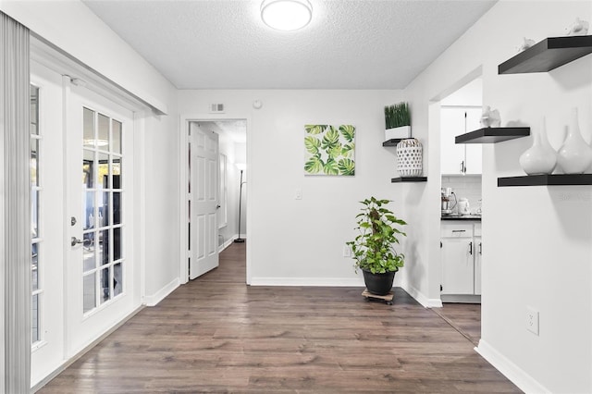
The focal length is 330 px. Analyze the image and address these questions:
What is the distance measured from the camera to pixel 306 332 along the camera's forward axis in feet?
8.55

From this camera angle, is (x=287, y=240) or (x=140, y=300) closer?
(x=140, y=300)

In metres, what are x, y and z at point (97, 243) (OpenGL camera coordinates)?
(-1.56, -0.37, -2.57)

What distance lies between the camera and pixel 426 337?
8.32ft

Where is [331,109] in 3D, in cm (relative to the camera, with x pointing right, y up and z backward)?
(42, 103, -388)

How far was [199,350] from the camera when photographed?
7.54 ft

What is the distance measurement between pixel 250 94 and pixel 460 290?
312 cm

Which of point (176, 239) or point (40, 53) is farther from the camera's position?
point (176, 239)

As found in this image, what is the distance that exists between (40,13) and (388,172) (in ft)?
11.0

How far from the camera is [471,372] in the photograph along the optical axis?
80.4 inches

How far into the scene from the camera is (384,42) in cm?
265

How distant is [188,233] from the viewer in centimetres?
398

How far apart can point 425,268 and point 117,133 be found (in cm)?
317

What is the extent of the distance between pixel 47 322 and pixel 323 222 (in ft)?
8.80

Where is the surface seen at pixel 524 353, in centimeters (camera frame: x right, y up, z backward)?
(131, -90, -188)

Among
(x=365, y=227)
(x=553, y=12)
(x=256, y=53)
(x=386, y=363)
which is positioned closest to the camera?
(x=553, y=12)

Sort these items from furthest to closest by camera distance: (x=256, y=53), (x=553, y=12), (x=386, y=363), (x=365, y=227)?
(x=365, y=227) > (x=256, y=53) > (x=386, y=363) > (x=553, y=12)

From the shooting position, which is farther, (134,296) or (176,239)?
(176,239)

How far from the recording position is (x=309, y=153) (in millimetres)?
3873

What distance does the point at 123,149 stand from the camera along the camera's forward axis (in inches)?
118

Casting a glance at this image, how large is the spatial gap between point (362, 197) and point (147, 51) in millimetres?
2643

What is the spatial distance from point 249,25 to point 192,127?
1923 millimetres

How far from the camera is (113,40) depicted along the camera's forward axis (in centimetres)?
247
